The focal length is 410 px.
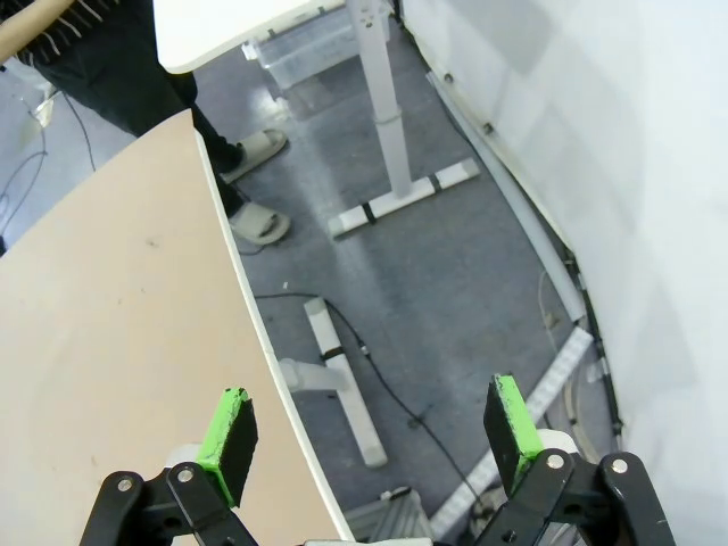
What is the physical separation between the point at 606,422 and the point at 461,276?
1.770 ft

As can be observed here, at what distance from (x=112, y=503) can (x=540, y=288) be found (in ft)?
3.622

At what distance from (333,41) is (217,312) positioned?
52.81 inches

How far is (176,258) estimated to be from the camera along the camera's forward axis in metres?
0.351

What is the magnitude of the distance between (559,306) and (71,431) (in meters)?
1.075

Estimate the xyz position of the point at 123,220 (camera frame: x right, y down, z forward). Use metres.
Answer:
(-0.250, -0.064, 0.372)

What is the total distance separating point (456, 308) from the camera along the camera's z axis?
107.3cm

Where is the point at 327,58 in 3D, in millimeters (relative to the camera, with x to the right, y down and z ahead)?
(-141, -842, 1388)

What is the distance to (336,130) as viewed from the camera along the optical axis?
4.403 feet

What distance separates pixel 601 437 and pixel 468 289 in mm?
519

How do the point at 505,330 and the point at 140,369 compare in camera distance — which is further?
the point at 505,330

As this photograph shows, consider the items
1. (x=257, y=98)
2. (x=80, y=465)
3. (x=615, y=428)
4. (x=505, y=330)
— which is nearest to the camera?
(x=80, y=465)

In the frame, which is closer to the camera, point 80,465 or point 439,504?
point 80,465

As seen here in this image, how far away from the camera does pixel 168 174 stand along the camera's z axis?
0.375m

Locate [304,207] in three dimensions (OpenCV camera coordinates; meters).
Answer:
(-0.191, -0.235, 1.275)

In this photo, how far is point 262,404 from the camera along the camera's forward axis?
0.310m

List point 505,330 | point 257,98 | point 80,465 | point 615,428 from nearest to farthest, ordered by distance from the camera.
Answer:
point 80,465 < point 615,428 < point 505,330 < point 257,98

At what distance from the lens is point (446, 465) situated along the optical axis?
96.8 centimetres

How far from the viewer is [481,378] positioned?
100.9 cm

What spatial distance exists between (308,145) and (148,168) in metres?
1.025

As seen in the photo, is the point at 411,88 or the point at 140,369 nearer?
the point at 140,369

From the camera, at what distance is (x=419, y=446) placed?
39.14 inches

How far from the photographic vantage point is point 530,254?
1064 millimetres
